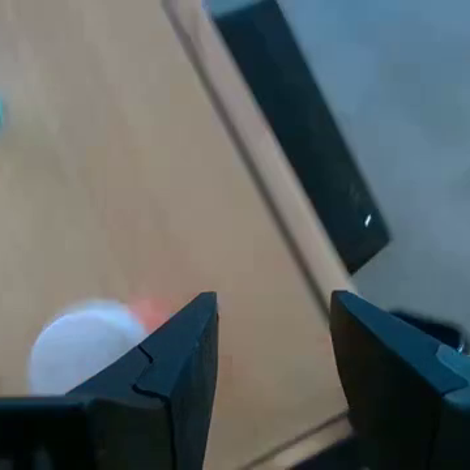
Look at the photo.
**Hey, is the red bottle seen at (82, 345) within 80 millimetres of your fingertips right now? (yes/no)**
Yes

